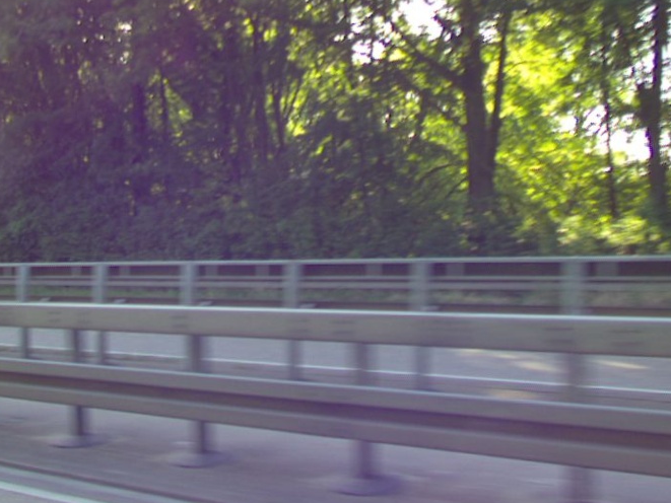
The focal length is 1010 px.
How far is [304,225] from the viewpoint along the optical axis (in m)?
28.2

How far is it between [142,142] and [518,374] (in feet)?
82.5

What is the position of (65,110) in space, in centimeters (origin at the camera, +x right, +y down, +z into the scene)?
(-912, -466, 3328)

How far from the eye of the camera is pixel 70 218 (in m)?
32.5

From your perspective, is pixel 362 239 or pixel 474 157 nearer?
pixel 362 239

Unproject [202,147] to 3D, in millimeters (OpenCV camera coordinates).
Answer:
(-4087, -3057, 30475)

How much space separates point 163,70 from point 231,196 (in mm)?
5371

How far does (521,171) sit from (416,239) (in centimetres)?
853

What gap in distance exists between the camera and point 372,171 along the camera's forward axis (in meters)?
27.9

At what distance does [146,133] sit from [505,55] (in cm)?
1273

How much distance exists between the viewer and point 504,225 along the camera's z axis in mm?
26301

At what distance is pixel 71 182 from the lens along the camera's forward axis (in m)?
33.4

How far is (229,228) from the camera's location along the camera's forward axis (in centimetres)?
2956

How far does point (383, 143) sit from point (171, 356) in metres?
16.3

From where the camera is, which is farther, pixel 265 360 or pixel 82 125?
pixel 82 125

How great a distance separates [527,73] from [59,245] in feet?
53.9

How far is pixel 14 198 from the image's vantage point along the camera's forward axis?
113 feet

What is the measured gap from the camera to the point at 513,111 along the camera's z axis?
3457 cm

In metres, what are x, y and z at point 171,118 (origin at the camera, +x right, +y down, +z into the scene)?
(-6.03, -4.71, 36.44)

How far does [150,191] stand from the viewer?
31.9 meters

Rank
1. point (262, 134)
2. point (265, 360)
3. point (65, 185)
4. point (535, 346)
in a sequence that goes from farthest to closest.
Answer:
point (65, 185), point (262, 134), point (265, 360), point (535, 346)

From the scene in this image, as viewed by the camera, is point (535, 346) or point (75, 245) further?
point (75, 245)

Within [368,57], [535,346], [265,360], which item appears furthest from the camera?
[368,57]
